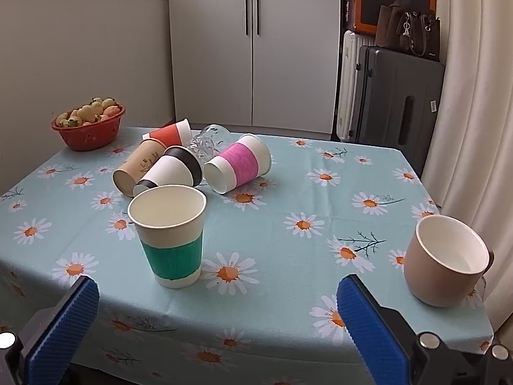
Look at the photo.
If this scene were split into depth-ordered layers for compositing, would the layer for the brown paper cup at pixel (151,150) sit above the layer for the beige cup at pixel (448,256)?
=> no
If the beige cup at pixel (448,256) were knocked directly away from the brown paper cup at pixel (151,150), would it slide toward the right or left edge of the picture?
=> right
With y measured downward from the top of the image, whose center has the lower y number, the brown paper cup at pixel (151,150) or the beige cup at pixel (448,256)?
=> the brown paper cup
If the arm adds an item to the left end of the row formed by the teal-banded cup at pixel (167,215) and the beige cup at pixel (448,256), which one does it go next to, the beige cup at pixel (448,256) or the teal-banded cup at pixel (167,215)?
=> the teal-banded cup
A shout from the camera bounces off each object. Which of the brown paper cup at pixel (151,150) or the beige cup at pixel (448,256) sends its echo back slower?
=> the brown paper cup
